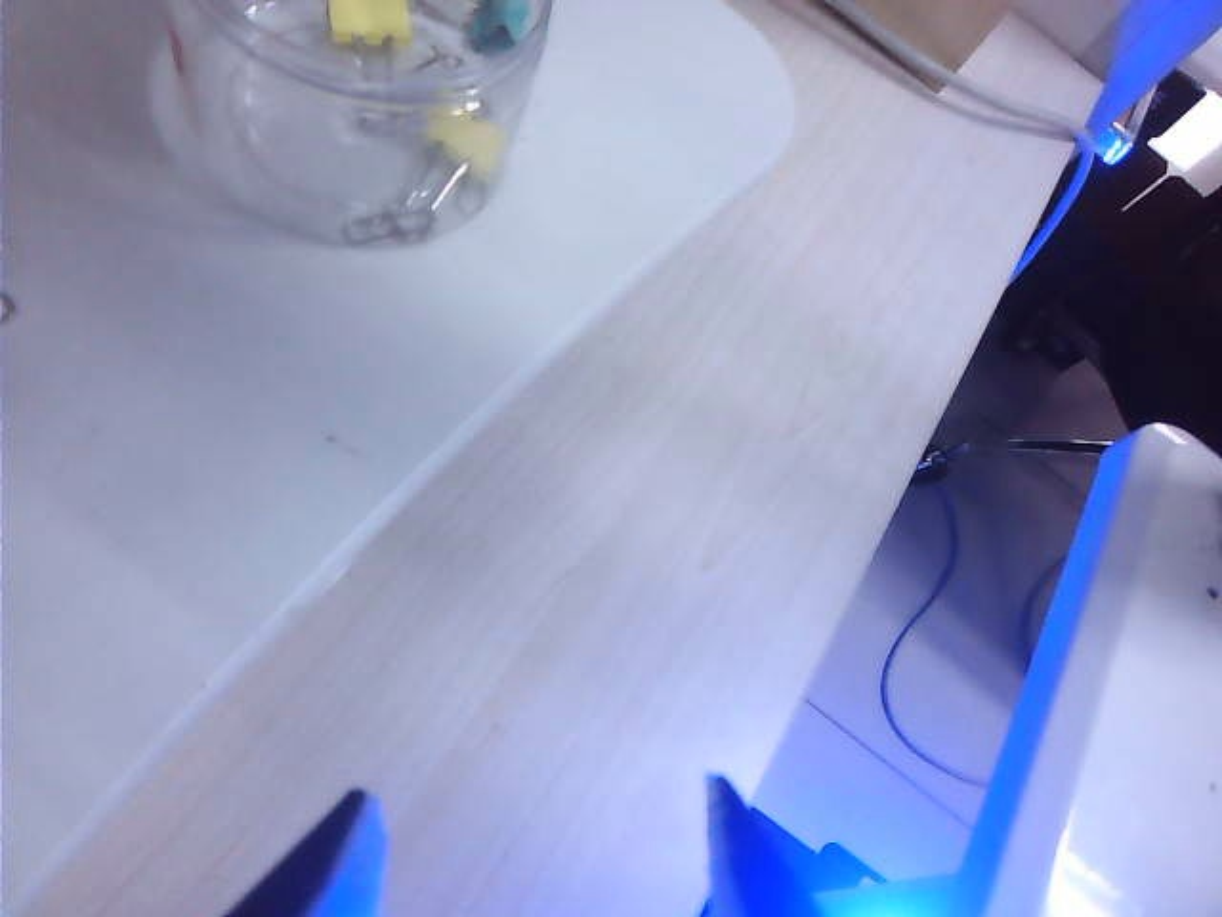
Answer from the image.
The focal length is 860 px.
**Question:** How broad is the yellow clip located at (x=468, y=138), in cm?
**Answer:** 2.6cm wide.

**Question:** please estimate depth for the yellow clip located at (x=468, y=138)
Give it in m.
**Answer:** That's 0.292m.

